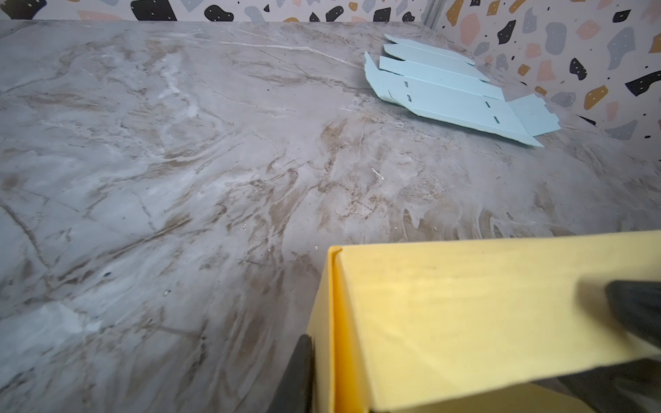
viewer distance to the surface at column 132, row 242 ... 6.4 inches
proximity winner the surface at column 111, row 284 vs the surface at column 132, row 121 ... The surface at column 111, row 284
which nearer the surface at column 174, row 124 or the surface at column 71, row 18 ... The surface at column 174, row 124
